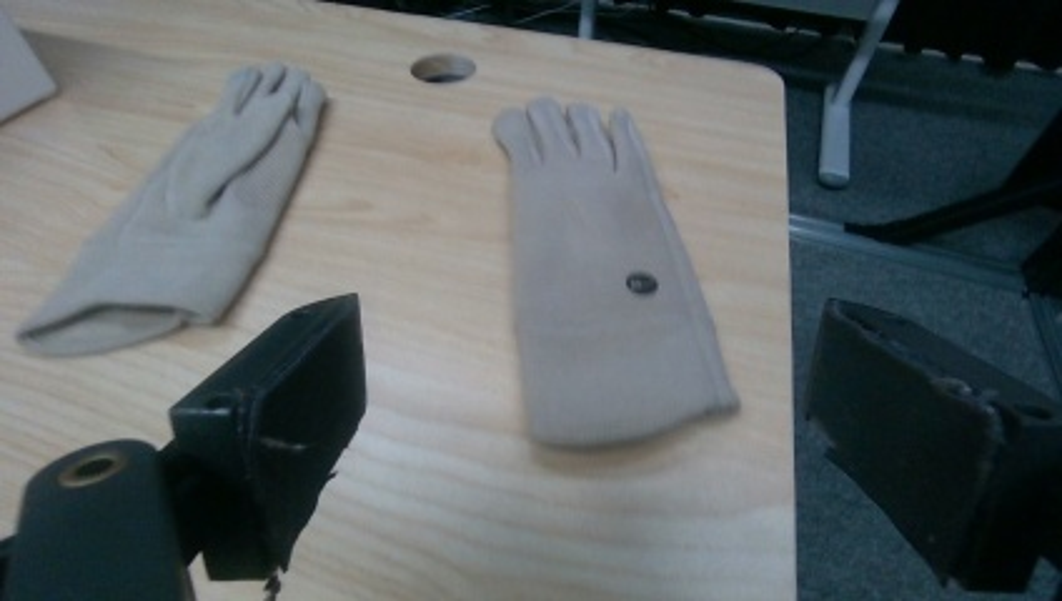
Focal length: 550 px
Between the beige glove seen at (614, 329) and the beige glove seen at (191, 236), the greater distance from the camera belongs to the beige glove seen at (191, 236).
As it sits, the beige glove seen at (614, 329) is 2.0 cm tall.
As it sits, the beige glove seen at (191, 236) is 1.6 cm tall.
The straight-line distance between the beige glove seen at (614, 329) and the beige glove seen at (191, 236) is 21.2 cm.
